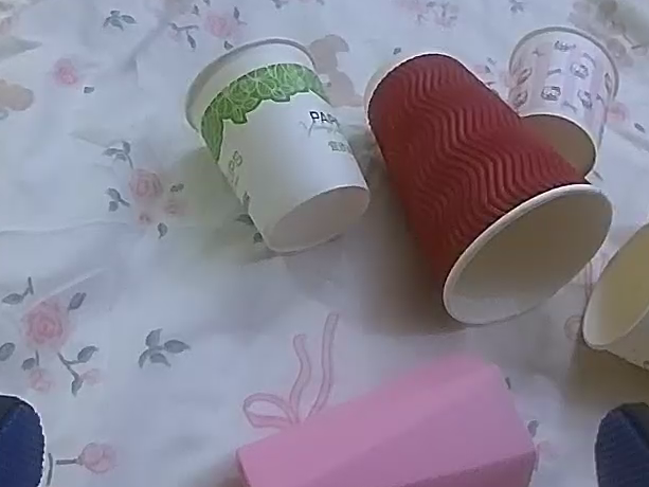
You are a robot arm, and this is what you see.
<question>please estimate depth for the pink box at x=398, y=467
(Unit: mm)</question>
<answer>200 mm.</answer>
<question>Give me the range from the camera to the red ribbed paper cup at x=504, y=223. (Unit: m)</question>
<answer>0.245 m.</answer>
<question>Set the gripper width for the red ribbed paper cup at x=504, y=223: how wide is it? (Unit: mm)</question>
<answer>71 mm.</answer>
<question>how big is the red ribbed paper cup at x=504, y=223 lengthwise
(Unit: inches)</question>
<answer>5.2 in.</answer>
